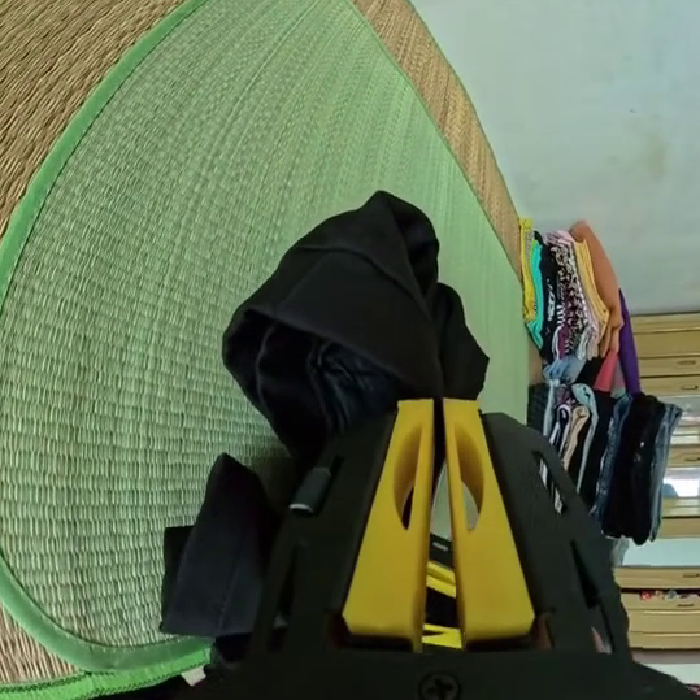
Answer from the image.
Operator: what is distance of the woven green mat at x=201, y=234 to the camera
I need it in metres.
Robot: 0.217m.
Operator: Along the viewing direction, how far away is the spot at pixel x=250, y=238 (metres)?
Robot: 0.247m.
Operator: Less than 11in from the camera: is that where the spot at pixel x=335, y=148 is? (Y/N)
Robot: N.
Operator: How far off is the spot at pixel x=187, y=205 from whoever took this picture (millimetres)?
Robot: 213mm.
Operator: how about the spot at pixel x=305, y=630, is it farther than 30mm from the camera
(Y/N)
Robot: Y.
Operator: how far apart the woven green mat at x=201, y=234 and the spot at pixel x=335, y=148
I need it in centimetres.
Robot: 18.9cm.
